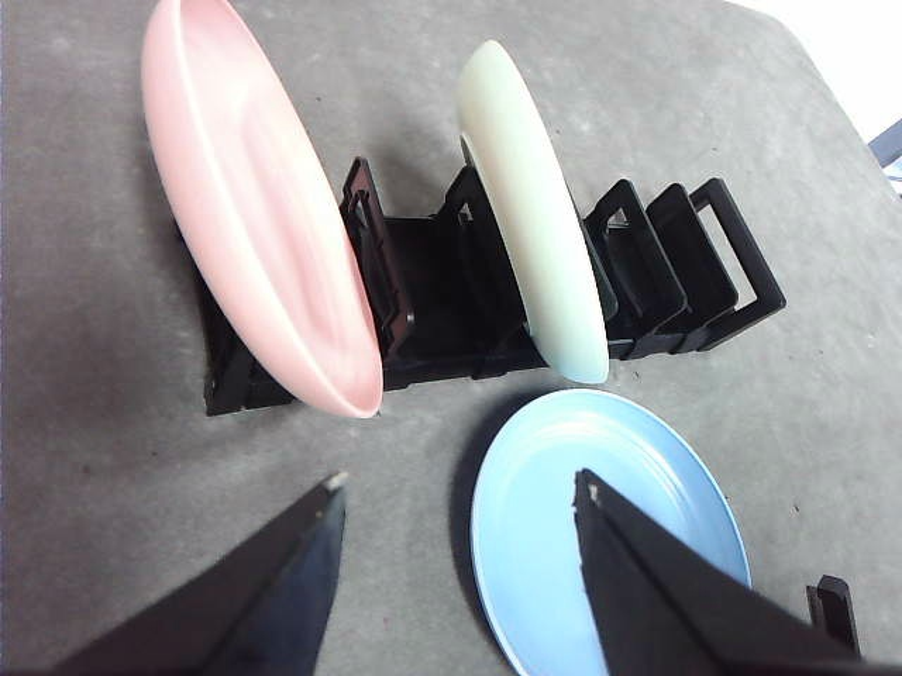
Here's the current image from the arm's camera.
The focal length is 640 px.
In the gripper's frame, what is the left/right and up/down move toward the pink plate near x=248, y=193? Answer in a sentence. That's 10.0 cm left and 3.0 cm up.
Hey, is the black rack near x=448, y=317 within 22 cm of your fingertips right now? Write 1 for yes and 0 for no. 0
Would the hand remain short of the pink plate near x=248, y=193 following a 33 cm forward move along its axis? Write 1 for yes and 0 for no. 0
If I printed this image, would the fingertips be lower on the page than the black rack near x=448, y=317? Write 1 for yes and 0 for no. 1.
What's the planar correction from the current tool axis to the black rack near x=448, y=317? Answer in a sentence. Go 0.9 cm left and 6.1 cm down.
